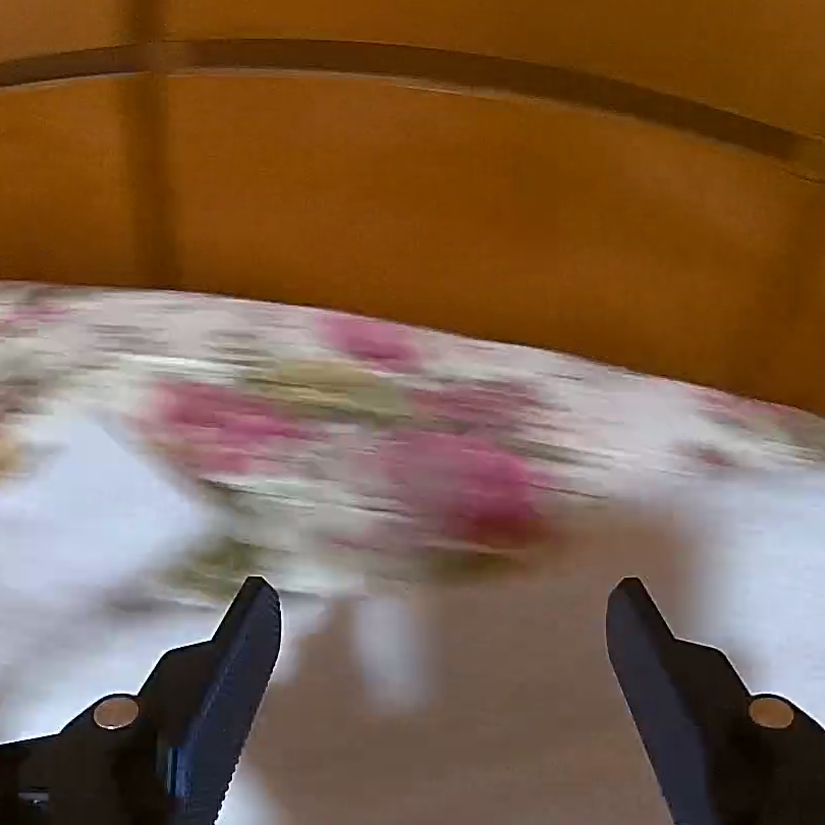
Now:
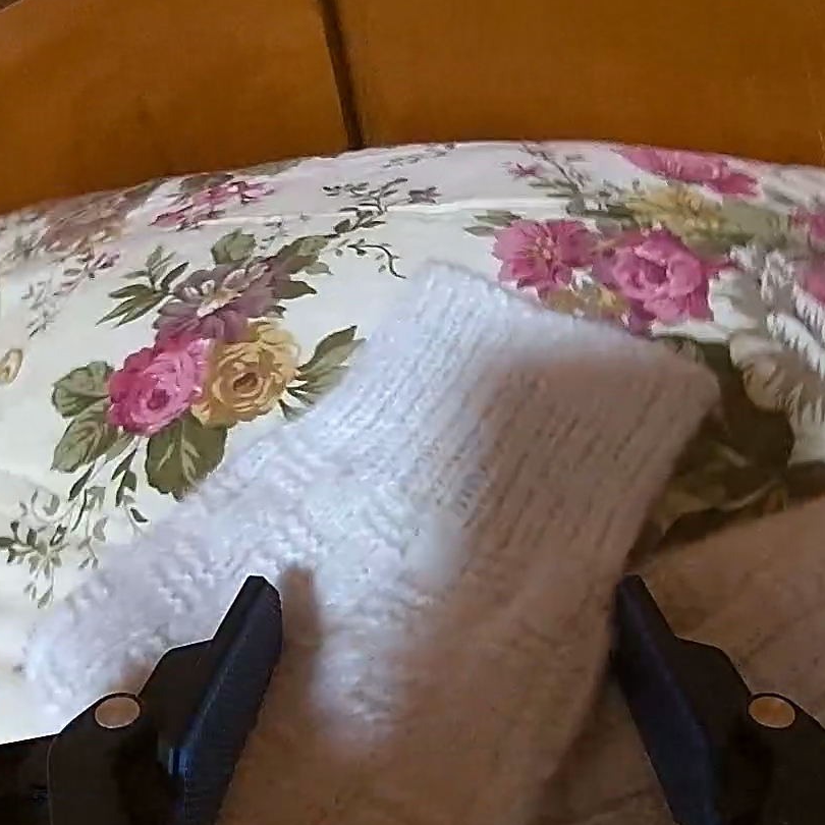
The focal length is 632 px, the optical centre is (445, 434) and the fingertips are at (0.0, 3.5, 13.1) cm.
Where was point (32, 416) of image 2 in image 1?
out of view
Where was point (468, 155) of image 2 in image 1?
[214, 311]
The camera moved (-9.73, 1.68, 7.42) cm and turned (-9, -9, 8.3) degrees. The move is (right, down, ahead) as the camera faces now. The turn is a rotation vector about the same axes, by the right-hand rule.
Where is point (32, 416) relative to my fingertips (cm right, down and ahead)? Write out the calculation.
Same point in image 1: out of view, so can't triangulate
Estimated depth ≈ 16.6 cm
Right of the camera ≈ -12.9 cm
Down from the camera ≈ -0.6 cm
From the fingertips = (right, down, depth) − fingertips = (-12.9, -0.6, 16.6) − (0.0, 3.5, 13.1) = (-12.9, -4.1, 3.5) cm
Would the fingertips close on that exact spot? no
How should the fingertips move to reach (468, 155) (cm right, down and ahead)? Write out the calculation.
Same point in image 1: (214, 311)
Lens distortion: too large to triangulate
Estimated depth ≈ 23.3 cm
Right of the camera ≈ 0.9 cm
Down from the camera ≈ -11.1 cm
From the fingertips = (right, down, depth) − fingertips = (0.9, -11.1, 23.3) − (0.0, 3.5, 13.1) = (0.9, -14.6, 10.2) cm
Would the fingertips close on that exact spot? no
